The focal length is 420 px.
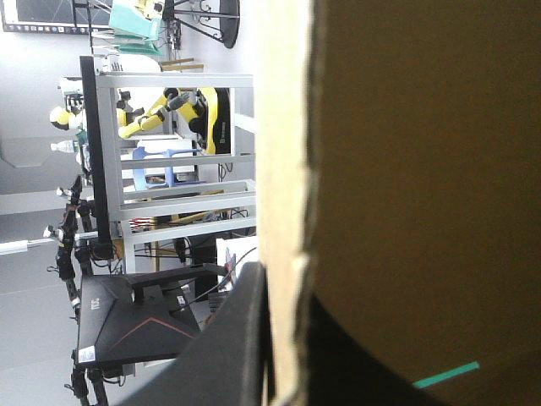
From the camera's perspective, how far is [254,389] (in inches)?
2.43

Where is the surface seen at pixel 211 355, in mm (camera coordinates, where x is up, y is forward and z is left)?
(-30, 72, 9)

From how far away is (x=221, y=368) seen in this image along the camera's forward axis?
0.223 feet

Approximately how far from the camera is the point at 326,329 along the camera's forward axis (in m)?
0.081

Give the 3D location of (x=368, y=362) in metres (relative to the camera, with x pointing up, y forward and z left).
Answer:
(-0.030, 0.069, -0.017)

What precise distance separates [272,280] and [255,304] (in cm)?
1.0

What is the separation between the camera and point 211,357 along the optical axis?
0.072 meters

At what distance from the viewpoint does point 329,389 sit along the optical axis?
61 millimetres

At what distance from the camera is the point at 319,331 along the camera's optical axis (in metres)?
0.080

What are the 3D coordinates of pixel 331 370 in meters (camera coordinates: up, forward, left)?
(-0.030, 0.067, -0.010)

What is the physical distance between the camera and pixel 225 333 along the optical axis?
0.261 feet

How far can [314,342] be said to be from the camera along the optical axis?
2.99 inches

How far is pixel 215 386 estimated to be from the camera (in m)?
0.062
